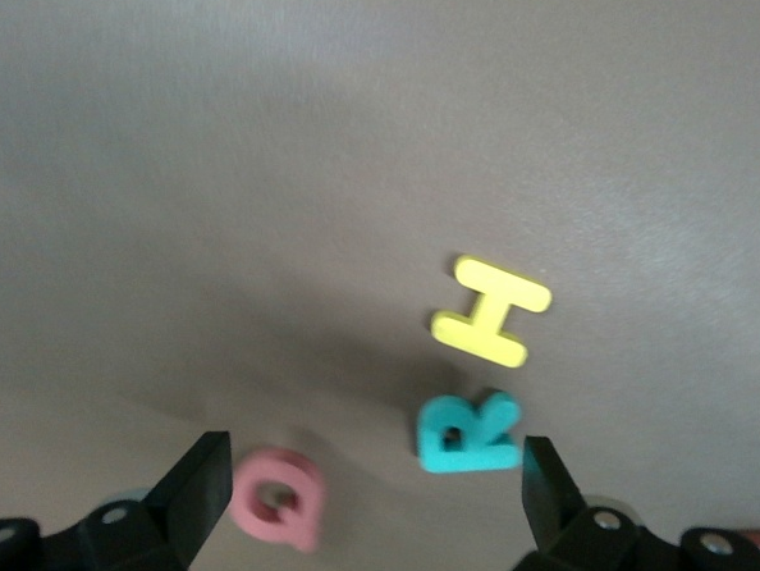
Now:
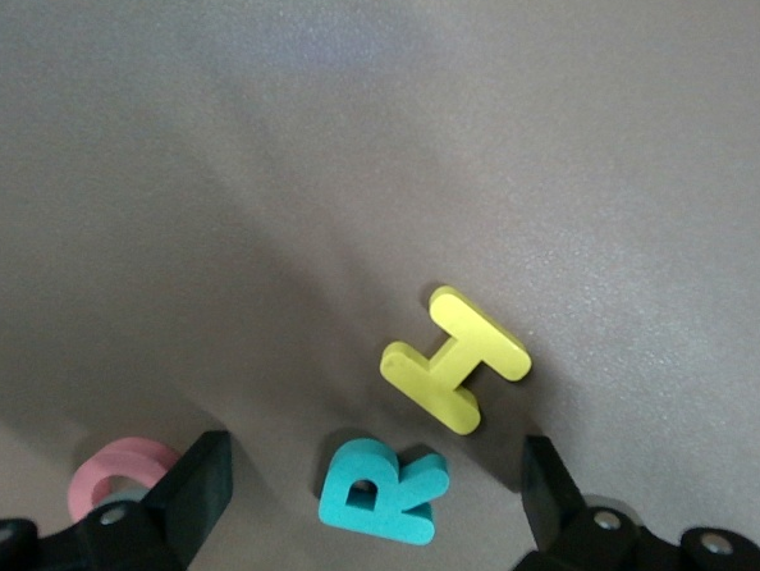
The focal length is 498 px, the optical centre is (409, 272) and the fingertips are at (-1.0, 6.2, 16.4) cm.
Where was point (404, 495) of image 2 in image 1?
[486, 431]
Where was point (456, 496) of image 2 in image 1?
[528, 418]
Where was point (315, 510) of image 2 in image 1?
[419, 463]
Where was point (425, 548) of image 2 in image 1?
[515, 469]
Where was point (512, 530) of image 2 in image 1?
[586, 437]
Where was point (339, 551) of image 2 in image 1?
[450, 492]
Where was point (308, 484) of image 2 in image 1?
[407, 445]
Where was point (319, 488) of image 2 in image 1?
[416, 444]
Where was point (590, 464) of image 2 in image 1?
[628, 361]
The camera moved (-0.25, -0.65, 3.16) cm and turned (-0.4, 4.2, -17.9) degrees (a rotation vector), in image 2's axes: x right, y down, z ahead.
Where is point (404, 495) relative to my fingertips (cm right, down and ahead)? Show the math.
Same point in image 1: (486, 431)
Lens distortion: small
Without the rotation = (486, 431) rotated by (0.4, -4.2, 17.9) degrees = (398, 437)
Shift in y = 437 - 495 = -58 px
Pixels from centre = 437 - 272 = 165 px
Depth = (focal length * move down - pixels from centre * move ahead) / shift = (498 * (-0.65) - 165 * 3.16) / (-58) = (-323.7 - 521.4) / (-58) = -845.1 / (-58) = 14.6 cm
Right of the camera = (x - centre x) * depth / focal length = (404 - 409) * 14.6 / 498 = -0.1 cm
Down from the camera = (y - centre y) * depth / focal length = (495 - 272) * 14.6 / 498 = 6.5 cm
Offset = (right, down, depth) - fingertips = (-0.1, 6.5, 14.6) - (-1.0, 6.2, 16.4) = (0.9, 0.3, -1.8) cm
Between the fingers? yes
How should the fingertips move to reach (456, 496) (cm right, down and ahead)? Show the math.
Same point in image 1: (528, 418)
Lens distortion: small
Without the rotation = (528, 418) rotated by (0.4, -4.2, 17.9) degrees = (441, 436)
Shift in y = 436 - 496 = -60 px
Pixels from centre = 436 - 272 = 164 px
Depth = (focal length * move down - pixels from centre * move ahead) / shift = (498 * (-0.65) - 164 * 3.16) / (-60) = (-323.7 - 518.24) / (-60) = -841.94 / (-60) = 14.0 cm
Right of the camera = (x - centre x) * depth / focal length = (456 - 409) * 14.0 / 498 = 1.3 cm
Down from the camera = (y - centre y) * depth / focal length = (496 - 272) * 14.0 / 498 = 6.3 cm
Offset = (right, down, depth) - fingertips = (1.3, 6.3, 14.0) - (-1.0, 6.2, 16.4) = (2.3, 0.1, -2.4) cm
Between the fingers? maybe
